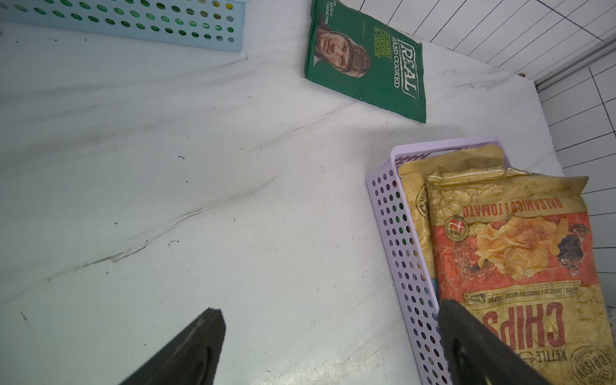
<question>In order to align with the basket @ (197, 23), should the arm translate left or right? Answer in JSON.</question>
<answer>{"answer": "left"}</answer>
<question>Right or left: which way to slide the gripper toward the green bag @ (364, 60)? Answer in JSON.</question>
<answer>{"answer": "right"}</answer>
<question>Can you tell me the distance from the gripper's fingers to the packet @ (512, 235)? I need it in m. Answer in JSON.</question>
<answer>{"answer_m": 0.329}</answer>
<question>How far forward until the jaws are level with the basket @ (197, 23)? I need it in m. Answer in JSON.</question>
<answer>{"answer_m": 0.270}</answer>
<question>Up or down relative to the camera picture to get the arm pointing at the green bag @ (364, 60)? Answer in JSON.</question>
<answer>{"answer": "up"}</answer>
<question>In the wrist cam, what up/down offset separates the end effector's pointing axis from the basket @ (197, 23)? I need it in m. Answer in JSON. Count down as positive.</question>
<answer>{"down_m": -0.144}</answer>
